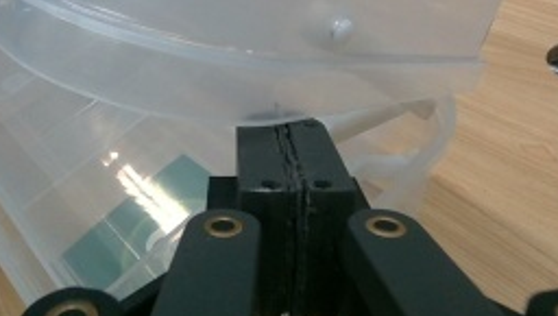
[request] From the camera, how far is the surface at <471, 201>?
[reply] It's roughly 296 mm from the lens.
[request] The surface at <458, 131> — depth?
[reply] The camera is 330 mm from the surface at <458, 131>.
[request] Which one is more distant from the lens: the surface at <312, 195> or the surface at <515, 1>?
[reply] Probably the surface at <515, 1>.
